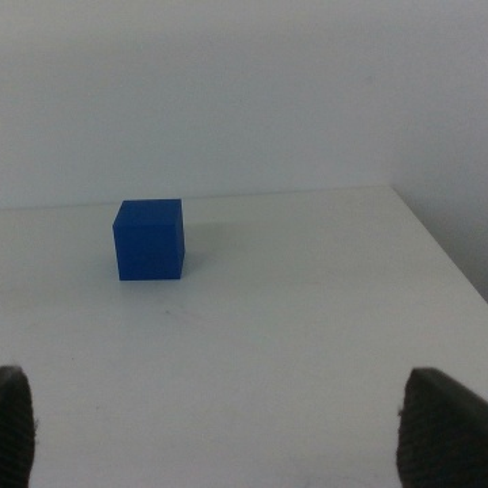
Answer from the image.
the blue cube at 149,237 left/right of gripper:
Left
tool tip to the blue cube at 149,237 along axis:
34.6cm
